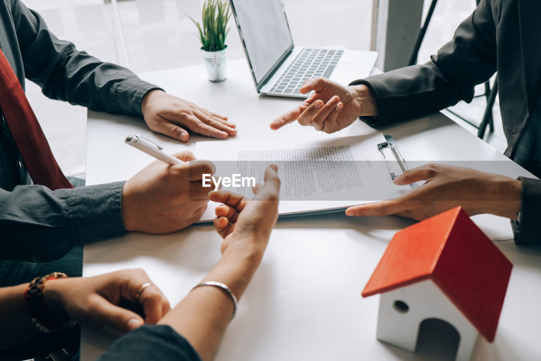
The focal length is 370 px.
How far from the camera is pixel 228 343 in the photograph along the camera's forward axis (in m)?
0.44

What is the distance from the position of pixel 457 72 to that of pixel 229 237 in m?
0.75

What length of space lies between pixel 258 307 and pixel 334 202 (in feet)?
0.74

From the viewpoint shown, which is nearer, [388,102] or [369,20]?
[388,102]

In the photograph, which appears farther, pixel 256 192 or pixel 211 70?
pixel 211 70

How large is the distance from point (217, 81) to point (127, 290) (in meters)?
0.83

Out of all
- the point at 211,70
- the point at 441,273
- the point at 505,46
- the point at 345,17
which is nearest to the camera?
the point at 441,273

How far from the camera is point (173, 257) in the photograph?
0.57 m

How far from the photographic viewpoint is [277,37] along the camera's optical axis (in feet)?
3.81

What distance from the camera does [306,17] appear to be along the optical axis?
3.93 metres

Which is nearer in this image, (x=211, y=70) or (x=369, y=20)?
(x=211, y=70)

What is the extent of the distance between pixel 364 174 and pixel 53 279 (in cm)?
54

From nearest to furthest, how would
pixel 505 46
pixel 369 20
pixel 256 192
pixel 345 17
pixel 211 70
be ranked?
pixel 256 192 → pixel 505 46 → pixel 211 70 → pixel 369 20 → pixel 345 17

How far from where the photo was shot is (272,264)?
0.55 m

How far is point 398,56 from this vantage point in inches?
79.4

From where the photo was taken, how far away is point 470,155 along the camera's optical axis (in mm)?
760

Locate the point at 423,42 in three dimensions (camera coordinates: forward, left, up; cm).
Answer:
(233, -97, 87)

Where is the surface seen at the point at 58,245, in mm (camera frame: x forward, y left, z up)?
(622, 359, -110)

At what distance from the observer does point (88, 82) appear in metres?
1.00

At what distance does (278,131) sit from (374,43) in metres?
1.58

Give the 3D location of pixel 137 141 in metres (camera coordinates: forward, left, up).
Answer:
(0.56, 0.20, 0.06)

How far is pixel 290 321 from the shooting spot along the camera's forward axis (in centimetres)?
46

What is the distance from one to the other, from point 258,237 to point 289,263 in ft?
0.20
